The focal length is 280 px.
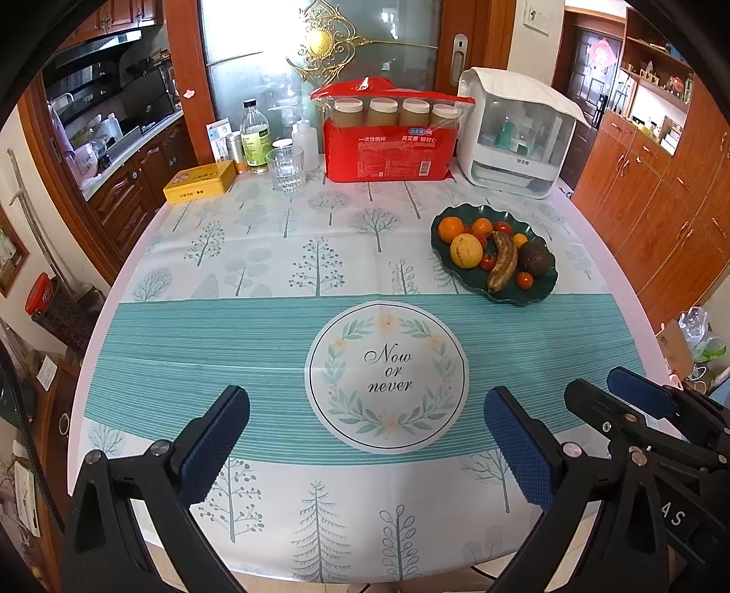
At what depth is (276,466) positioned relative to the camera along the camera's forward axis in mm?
266

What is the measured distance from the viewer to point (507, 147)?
502mm

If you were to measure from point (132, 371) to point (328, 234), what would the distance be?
0.41 metres

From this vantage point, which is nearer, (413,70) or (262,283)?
(262,283)

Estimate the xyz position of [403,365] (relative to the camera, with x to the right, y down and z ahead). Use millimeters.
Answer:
(50, 70, 339)

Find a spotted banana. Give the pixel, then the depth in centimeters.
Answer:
[503,267], 38.9 centimeters

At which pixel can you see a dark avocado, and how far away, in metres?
(535,259), 0.389 metres

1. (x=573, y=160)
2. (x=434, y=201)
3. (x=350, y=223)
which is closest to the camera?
(x=350, y=223)

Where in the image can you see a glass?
(285, 169)

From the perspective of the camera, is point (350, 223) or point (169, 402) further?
point (350, 223)

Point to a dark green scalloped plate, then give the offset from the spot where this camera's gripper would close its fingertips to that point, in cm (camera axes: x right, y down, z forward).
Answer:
(543, 292), offset (29.1, -6.2, 25.5)

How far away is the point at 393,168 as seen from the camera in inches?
21.93

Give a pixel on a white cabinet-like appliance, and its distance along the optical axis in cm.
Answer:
(516, 132), 47.0 cm

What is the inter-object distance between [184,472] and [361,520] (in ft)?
0.83

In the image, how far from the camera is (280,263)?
0.44 m

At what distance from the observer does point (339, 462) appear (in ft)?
0.89

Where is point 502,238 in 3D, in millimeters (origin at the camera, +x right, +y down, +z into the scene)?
(241, -122, 432)

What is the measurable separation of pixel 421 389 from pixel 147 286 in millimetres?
502

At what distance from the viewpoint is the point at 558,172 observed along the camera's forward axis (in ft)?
1.65

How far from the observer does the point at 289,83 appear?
0.54 m

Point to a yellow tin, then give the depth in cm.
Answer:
[201, 181], 53.8 cm

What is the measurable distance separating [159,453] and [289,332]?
30.7 centimetres

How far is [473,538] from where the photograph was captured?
215 mm
